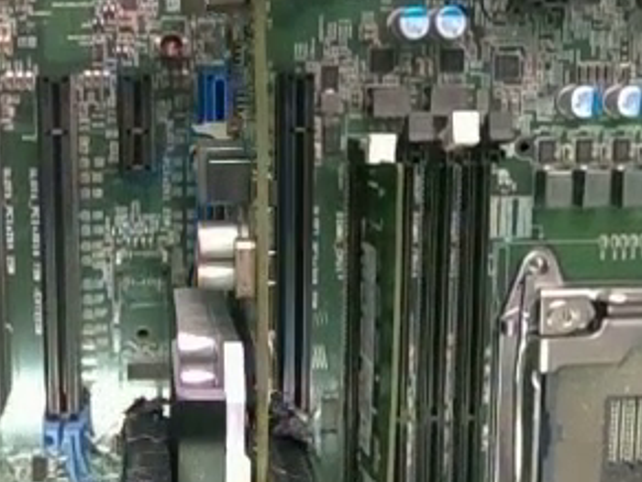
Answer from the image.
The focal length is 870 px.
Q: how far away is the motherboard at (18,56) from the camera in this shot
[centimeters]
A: 21.1 cm
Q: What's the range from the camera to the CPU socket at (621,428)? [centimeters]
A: 26.0 cm
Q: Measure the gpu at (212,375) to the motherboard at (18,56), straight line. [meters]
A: 0.118 m
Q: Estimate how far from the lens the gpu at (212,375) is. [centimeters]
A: 13.5 cm
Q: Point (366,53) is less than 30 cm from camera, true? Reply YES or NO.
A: YES
